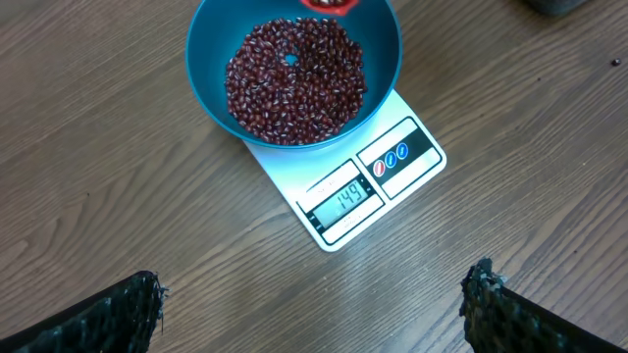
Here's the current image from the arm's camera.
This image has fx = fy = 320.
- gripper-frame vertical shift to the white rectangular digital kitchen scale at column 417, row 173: Down: 60 mm.
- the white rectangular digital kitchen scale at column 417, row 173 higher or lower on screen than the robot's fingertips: Higher.
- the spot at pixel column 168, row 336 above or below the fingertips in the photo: Below.
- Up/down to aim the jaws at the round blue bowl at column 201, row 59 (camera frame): Up.
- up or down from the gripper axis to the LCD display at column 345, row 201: Down.
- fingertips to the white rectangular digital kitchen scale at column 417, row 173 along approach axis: 209 mm.
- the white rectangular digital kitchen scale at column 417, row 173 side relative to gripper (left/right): Right.
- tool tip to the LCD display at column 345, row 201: 211 mm.
